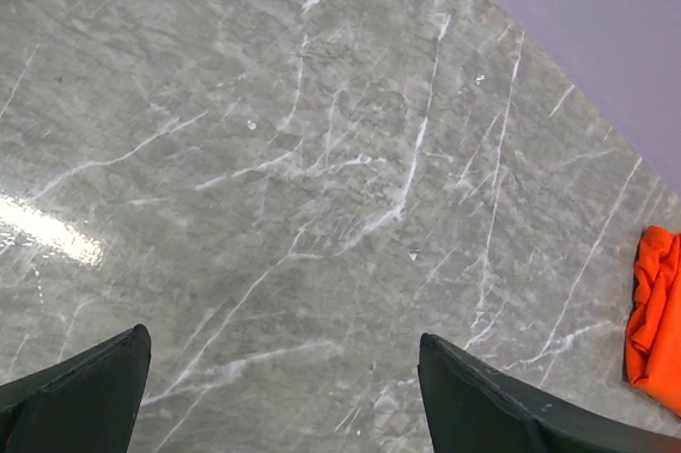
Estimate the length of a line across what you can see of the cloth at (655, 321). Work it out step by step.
Physical size ≈ 20.7 cm
Edge pixels: (655, 226), (655, 398)
Size in pixels = 398 − 226 = 172 px
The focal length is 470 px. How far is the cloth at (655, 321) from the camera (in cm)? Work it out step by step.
Depth = focal length × physical size ÷ size in pixels = 470 × 20.7 ÷ 172 = 56.6 cm
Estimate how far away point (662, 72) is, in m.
0.479
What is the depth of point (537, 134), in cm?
49.6
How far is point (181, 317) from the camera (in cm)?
32.0
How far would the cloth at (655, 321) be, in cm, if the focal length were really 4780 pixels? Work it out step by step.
Depth = focal length × physical size ÷ size in pixels = 4780 × 20.7 ÷ 172 = 575.3 cm
